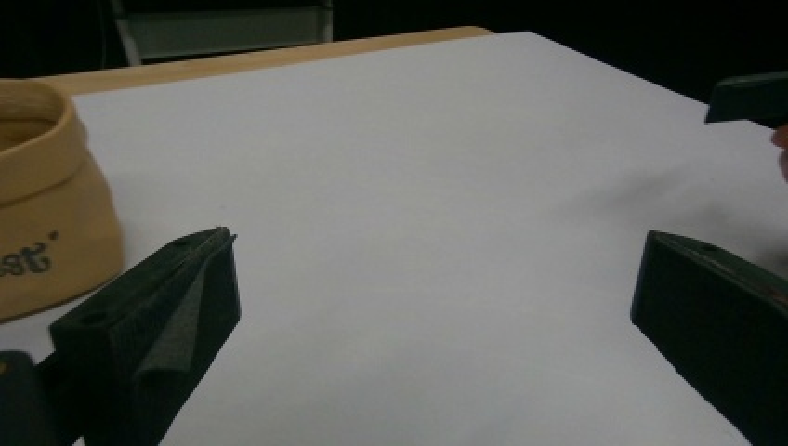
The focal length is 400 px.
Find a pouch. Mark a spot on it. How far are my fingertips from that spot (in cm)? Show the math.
Where the fingertips would meet: at (429, 250), depth ≈ 11.4 cm
Pouch: at (45, 231), depth ≈ 15.6 cm
Ahead = object depth - fingertip depth = 15.6 - 11.4 = 4.2 cm
Right of the fingertips ≈ -14.6 cm
Down from the fingertips ≈ -0.4 cm
Distance = sqrt(ahead^2 + right^2 + down^2) = sqrt(4.2^2 + (-14.6)^2 + (-0.4)^2) = 15.2 cm
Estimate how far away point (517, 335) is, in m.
0.196
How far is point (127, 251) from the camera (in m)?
0.206
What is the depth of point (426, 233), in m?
0.244
